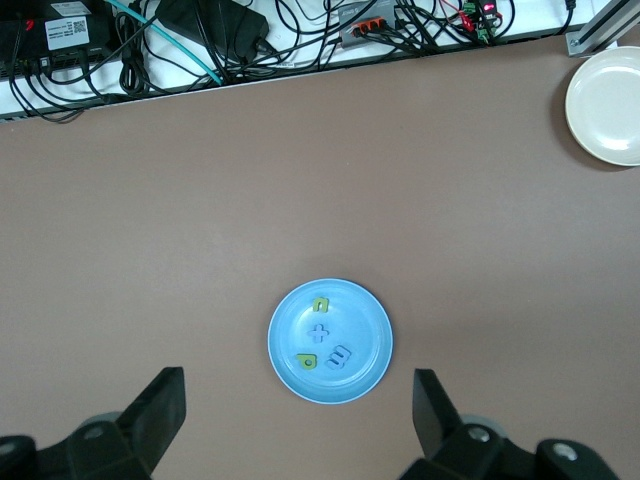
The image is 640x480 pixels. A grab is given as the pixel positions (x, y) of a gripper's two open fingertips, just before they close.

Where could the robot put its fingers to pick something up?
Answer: [[377, 345], [399, 347]]

